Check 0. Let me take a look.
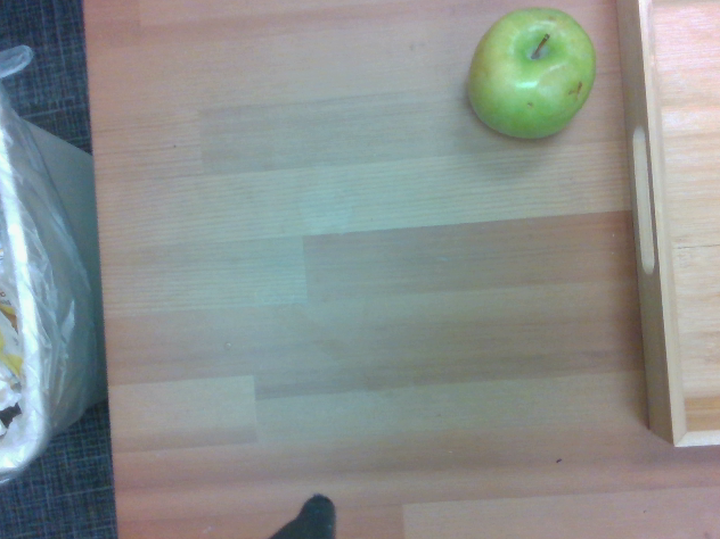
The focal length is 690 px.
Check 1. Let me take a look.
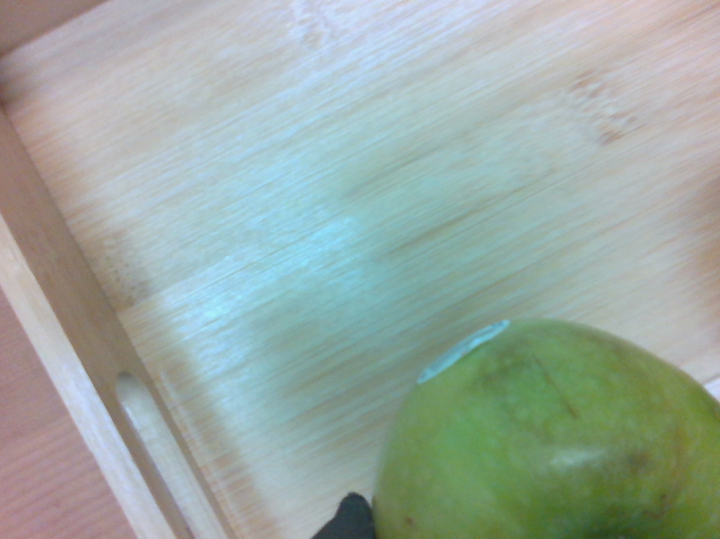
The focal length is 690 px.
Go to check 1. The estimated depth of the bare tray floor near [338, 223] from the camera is 7.4 inches.
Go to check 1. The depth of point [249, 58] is 7.4 inches.
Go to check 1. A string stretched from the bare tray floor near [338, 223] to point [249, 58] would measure 2.0 inches.
